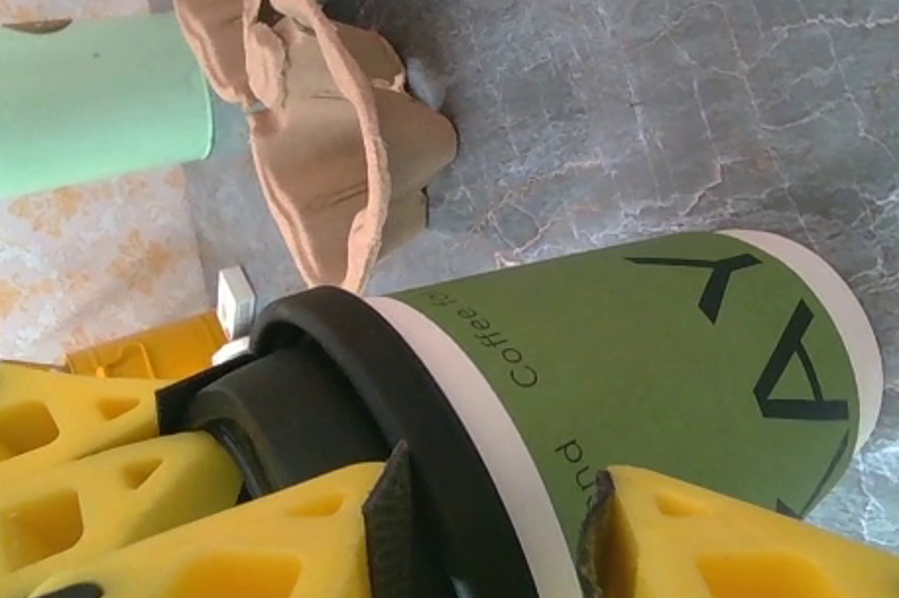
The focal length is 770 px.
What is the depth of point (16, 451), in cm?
12.6
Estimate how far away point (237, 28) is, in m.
0.36
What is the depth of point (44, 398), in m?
0.13
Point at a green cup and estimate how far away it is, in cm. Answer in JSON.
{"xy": [46, 105], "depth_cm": 45.9}
